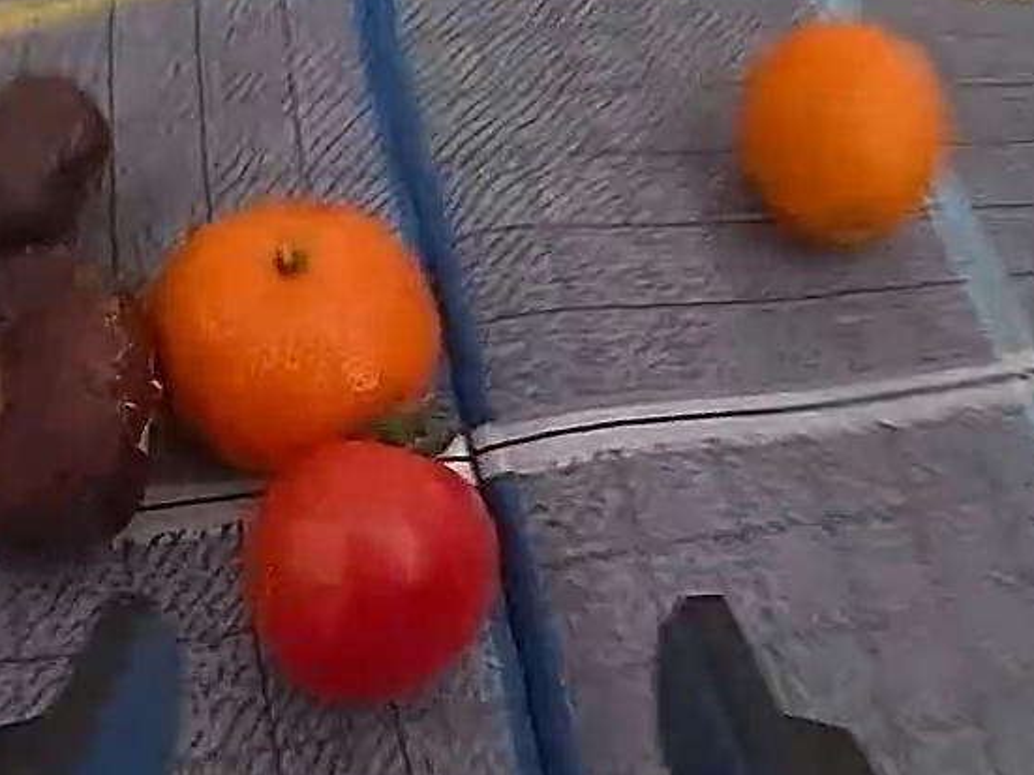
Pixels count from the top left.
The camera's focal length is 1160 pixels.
Prompt: Suppose the image is rotated 180 degrees. Which of the round red tomato at 363,547 or the tangerine at 291,318 would end up nearer the bottom edge?
Response: The tangerine

Prompt: Which of the round red tomato at 363,547 or the tangerine at 291,318 survives longer if the picture is cropped downward from its top?
Response: The round red tomato

